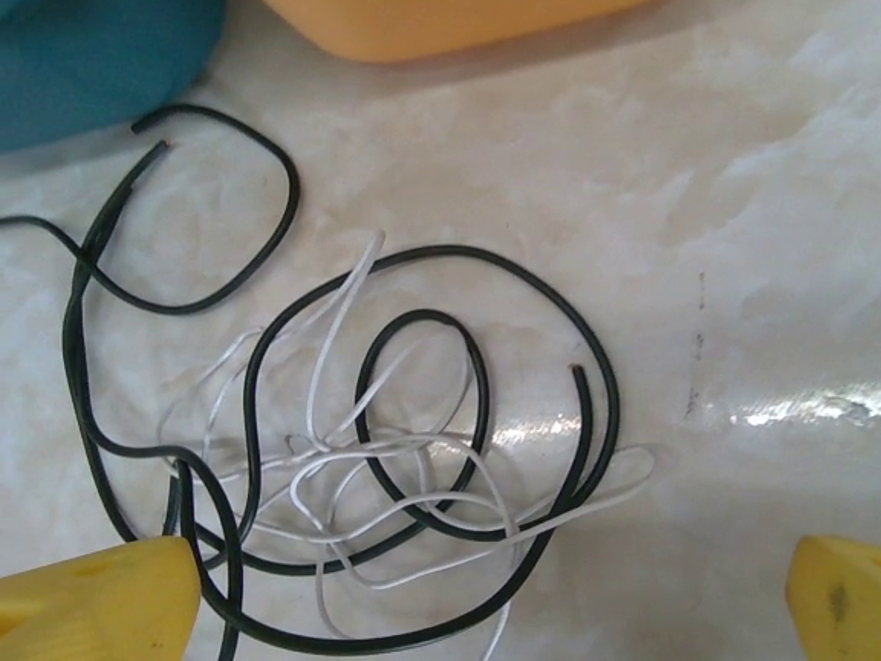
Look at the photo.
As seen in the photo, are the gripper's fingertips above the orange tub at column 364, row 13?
No.
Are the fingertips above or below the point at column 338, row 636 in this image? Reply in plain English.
In the image, the fingertips are above the point at column 338, row 636.
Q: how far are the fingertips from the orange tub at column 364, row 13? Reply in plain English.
Straight-line range from the fingertips to the orange tub: 137 mm.
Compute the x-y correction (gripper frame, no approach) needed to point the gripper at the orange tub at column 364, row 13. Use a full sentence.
The in-plane displacement from the gripper axis to the orange tub at column 364, row 13 amounts to 32 mm to the left and 81 mm up.
